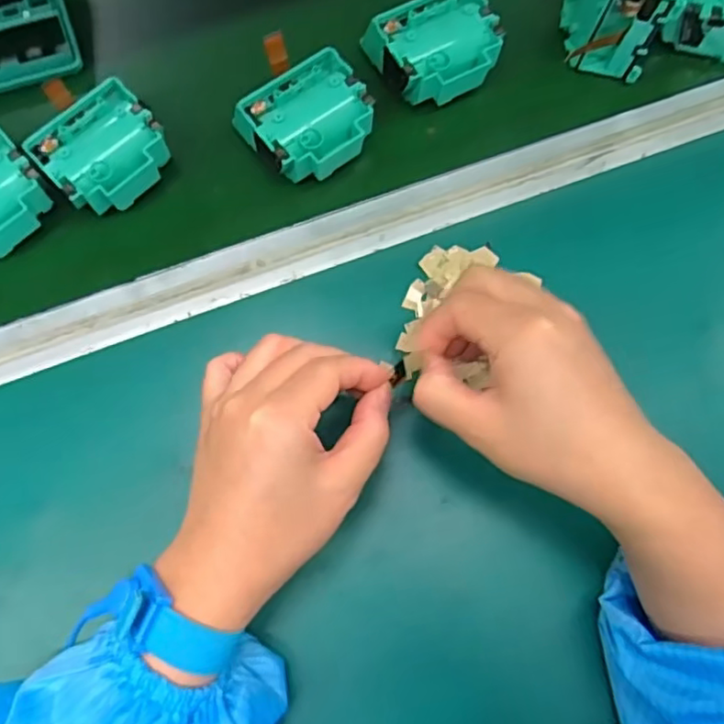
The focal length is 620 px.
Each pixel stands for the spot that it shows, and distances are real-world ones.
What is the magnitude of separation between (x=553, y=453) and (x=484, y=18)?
29.5 cm

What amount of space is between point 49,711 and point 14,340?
22.0 cm

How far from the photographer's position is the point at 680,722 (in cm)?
29.1

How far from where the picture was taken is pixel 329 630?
1.188 ft

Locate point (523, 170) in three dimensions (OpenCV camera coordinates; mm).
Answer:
(108, -128, 421)

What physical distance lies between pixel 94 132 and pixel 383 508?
0.294 m

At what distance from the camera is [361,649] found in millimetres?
366

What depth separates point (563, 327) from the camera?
10.87 inches

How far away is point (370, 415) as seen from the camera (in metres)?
0.305

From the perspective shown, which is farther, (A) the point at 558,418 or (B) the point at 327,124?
(B) the point at 327,124

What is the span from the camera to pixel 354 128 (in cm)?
39.1

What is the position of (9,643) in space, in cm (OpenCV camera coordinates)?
(-19.4, 15.5, 33.7)

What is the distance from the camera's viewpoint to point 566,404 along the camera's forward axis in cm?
27.3

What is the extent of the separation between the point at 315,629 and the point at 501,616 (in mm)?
113

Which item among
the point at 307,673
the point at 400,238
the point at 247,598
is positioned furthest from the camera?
the point at 400,238

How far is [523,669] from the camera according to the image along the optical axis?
38.6 cm

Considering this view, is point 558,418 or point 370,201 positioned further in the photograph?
point 370,201

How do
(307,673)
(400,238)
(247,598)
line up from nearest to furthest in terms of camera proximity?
(247,598) < (307,673) < (400,238)

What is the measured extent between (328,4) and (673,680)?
1.701 ft

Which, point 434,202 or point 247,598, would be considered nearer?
point 247,598

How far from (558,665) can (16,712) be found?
0.294m

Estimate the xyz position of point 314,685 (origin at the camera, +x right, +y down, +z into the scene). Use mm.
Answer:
(-27, 184, 357)

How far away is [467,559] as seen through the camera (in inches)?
14.88
